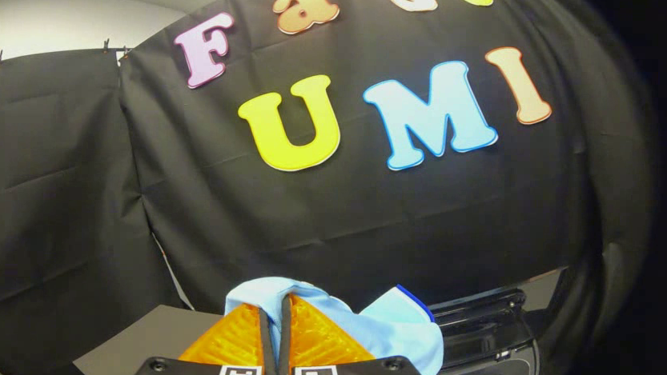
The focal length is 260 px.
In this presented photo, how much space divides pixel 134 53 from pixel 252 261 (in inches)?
45.41

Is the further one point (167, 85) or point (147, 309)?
point (167, 85)

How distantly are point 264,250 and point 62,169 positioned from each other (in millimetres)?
793

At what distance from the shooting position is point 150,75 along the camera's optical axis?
0.757 m

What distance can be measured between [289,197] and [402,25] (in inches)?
30.35

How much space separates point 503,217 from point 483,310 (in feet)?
1.858

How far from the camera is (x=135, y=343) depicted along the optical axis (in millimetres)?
291

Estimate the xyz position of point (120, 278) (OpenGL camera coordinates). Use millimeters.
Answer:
(-684, -355, -604)

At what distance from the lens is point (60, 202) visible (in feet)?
1.574

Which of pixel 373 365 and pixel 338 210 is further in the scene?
pixel 338 210

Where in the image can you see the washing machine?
(486, 365)

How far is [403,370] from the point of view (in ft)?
0.207

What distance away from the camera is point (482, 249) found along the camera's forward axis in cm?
76.6

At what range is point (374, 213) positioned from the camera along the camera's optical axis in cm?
81.0

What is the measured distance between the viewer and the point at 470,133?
2.339 ft

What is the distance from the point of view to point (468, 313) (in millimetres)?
302

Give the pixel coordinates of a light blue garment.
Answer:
(394, 333)

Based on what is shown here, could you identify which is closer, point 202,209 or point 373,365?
point 373,365

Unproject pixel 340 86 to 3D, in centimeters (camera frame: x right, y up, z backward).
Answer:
(3.5, 36.0, -76.9)
